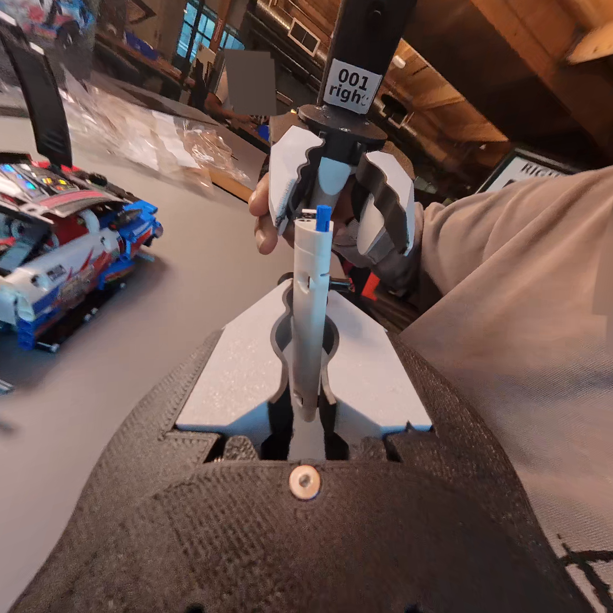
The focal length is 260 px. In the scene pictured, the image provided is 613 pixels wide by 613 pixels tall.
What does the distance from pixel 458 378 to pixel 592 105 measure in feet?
16.904

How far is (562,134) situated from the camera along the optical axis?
3.490m

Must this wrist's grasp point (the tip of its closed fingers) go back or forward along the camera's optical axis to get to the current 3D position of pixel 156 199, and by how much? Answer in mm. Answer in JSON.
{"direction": "forward", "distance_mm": 246}

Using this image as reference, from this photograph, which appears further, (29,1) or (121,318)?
(29,1)

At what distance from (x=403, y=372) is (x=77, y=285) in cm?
21.0

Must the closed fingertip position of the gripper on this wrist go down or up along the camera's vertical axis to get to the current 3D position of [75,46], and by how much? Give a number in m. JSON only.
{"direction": "up", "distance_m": 0.435}

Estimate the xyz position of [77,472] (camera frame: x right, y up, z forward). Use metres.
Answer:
(-0.113, -0.082, 0.127)

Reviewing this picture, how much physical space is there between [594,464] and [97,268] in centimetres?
34.6

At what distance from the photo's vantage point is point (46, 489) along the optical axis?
118 millimetres

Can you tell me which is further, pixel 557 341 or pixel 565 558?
pixel 557 341

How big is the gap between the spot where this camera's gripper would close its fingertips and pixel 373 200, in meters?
0.080

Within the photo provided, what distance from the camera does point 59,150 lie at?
0.208 m

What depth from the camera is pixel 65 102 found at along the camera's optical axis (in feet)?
1.251

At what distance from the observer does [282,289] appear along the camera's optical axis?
120 millimetres

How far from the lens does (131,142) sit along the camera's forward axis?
1.400 feet

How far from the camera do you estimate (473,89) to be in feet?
11.815

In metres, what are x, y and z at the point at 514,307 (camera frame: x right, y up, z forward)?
(0.192, -0.001, 0.237)

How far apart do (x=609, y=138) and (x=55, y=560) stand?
5624 mm

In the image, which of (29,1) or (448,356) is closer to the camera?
(448,356)

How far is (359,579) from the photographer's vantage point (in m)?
0.039

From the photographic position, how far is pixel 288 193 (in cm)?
12.8

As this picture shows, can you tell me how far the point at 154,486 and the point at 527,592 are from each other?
66 millimetres

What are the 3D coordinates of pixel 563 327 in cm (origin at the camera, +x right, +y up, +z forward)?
(19.7, -1.6, 19.7)

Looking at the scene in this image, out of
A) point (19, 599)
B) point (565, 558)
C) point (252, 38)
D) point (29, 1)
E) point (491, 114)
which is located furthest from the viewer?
point (252, 38)

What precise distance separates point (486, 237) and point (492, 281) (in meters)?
0.074

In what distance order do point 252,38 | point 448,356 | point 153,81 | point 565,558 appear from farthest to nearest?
point 252,38
point 153,81
point 448,356
point 565,558

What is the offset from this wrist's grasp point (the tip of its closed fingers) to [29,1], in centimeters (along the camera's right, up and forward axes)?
(-39.4, 42.0, 21.3)
